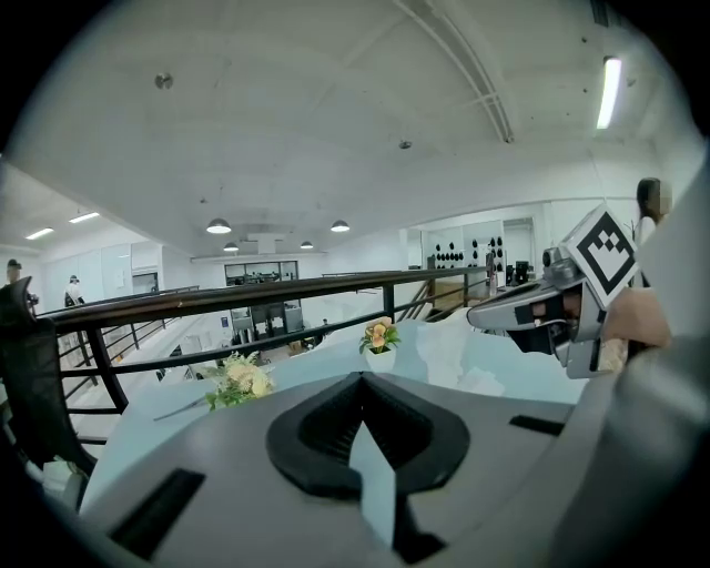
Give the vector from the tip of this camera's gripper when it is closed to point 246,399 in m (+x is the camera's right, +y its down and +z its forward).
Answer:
(-0.241, 0.186, 0.165)

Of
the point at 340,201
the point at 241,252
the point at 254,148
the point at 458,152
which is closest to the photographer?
the point at 254,148

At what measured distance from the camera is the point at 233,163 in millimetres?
2391

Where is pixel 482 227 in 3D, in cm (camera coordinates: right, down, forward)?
(344.3, -162.5, 388.3)

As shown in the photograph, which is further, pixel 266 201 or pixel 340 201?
pixel 340 201

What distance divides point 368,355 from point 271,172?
4.193 m

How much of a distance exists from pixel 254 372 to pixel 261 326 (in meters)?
7.261

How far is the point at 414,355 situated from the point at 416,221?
146.70 inches

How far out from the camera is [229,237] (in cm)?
494.4

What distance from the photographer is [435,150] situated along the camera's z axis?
2693mm

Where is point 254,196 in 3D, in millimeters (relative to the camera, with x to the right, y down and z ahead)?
(-2695, -2351, 3678)

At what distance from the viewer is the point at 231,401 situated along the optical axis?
26.3 cm

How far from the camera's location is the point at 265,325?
647.2cm

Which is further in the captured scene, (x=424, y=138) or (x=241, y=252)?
(x=241, y=252)

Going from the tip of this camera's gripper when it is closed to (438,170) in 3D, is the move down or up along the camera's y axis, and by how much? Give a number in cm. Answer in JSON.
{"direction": "up", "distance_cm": 252.7}

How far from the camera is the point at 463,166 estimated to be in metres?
2.570

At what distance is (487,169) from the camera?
2.252 m

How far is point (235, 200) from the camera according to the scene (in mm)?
3525

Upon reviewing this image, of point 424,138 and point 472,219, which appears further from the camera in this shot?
point 472,219

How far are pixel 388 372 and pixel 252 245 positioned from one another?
21.761 ft

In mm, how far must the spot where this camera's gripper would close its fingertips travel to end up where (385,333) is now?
338

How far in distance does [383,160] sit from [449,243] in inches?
124.34

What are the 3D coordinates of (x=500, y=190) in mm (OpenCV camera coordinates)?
(2538, -1710, 2183)

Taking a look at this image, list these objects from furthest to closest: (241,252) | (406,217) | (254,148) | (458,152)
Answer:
1. (241,252)
2. (406,217)
3. (458,152)
4. (254,148)

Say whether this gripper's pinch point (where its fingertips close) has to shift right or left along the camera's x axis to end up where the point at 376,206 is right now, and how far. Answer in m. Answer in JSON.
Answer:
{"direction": "right", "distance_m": 0.516}

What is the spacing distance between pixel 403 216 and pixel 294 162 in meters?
2.739

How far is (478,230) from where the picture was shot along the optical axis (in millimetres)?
3966
